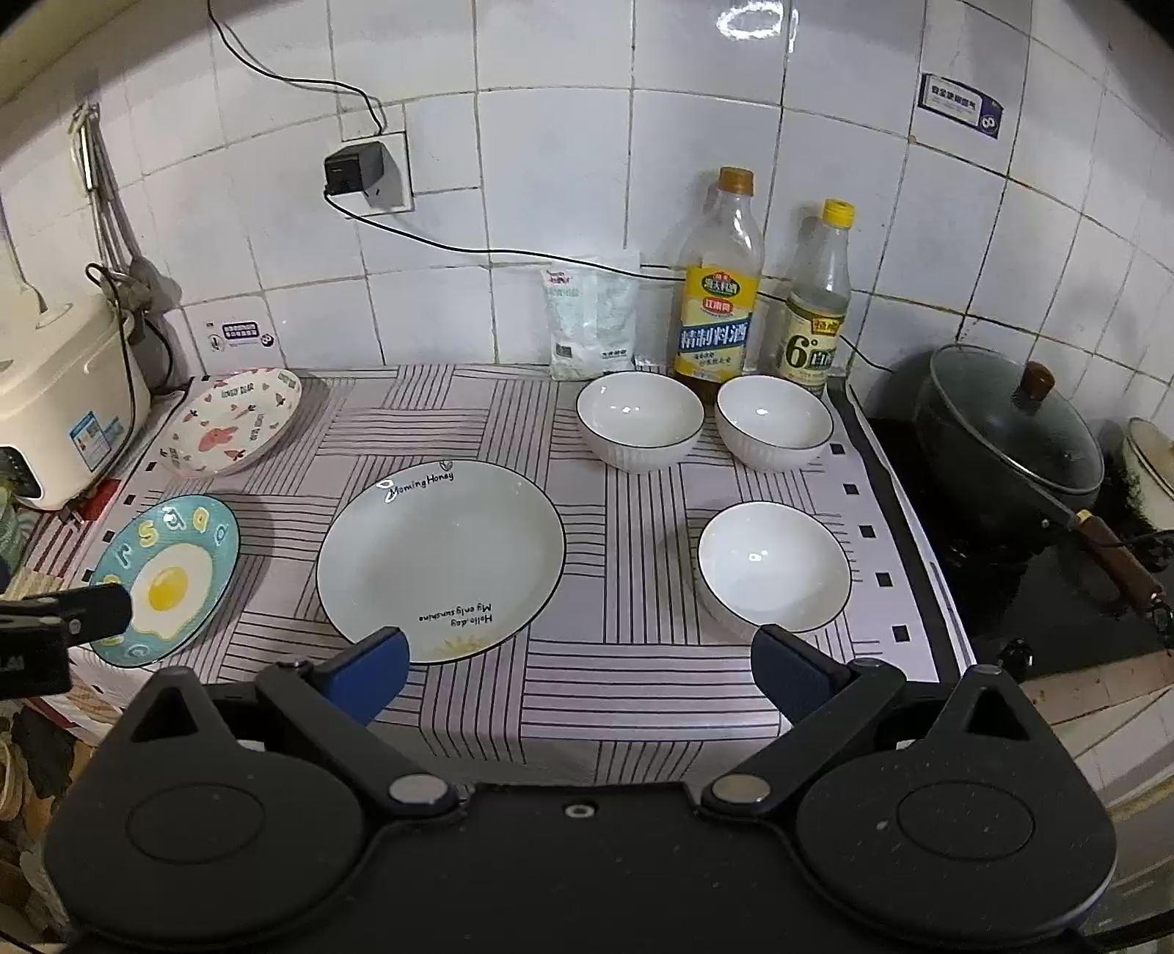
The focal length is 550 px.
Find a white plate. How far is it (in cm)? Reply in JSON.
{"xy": [439, 557], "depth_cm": 47.0}
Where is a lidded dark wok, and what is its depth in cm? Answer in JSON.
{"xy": [1010, 434], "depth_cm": 54.0}
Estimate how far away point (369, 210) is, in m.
0.524
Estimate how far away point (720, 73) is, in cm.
40.7
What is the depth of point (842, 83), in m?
0.391
